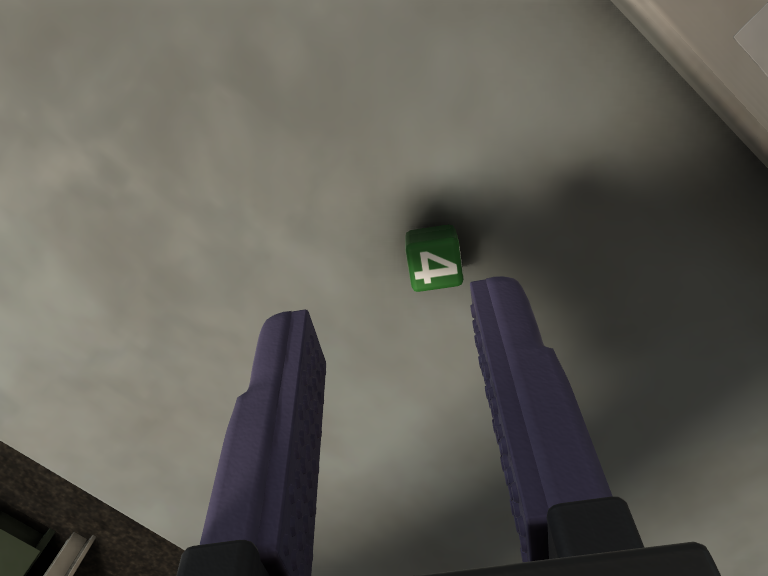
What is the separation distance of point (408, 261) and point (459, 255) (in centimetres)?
1.5

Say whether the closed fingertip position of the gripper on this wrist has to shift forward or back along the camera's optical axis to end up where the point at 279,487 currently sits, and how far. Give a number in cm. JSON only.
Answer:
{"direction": "back", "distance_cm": 3.9}

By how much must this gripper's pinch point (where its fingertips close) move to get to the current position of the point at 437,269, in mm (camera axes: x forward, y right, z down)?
(47, 14, -13)

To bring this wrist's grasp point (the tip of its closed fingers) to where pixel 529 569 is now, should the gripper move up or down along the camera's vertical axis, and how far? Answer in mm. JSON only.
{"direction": "down", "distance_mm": 23}

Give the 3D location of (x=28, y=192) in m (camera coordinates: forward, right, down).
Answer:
(0.188, -0.112, -0.030)

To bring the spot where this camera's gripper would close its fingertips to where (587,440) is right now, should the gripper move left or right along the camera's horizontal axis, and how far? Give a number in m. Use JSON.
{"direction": "right", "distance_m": 0.028}

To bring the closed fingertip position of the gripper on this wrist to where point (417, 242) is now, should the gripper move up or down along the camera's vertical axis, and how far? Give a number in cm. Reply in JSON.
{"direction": "up", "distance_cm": 2.1}

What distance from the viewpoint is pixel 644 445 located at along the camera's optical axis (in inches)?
8.64

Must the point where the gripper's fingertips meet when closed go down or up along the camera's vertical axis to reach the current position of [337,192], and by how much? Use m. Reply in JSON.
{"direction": "up", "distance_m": 0.037}

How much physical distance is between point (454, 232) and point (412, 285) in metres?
0.020

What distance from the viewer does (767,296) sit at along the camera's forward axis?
7.67 inches

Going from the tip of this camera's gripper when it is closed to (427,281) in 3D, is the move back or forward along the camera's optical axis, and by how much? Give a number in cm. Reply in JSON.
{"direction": "forward", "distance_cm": 4.9}

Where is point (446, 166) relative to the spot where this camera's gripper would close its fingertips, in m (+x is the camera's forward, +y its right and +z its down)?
(0.051, 0.017, -0.045)

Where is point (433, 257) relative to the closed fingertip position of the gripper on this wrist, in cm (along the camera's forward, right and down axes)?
(4.6, 1.2, -1.7)

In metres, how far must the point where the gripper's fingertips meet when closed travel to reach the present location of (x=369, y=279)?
0.068

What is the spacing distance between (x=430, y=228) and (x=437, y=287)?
19 millimetres

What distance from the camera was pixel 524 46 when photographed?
0.167 metres

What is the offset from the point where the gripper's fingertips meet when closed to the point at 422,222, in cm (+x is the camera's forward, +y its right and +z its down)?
(5.8, 1.0, -2.8)

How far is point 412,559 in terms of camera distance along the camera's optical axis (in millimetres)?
245

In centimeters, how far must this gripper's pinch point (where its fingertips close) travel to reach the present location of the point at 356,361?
8.2
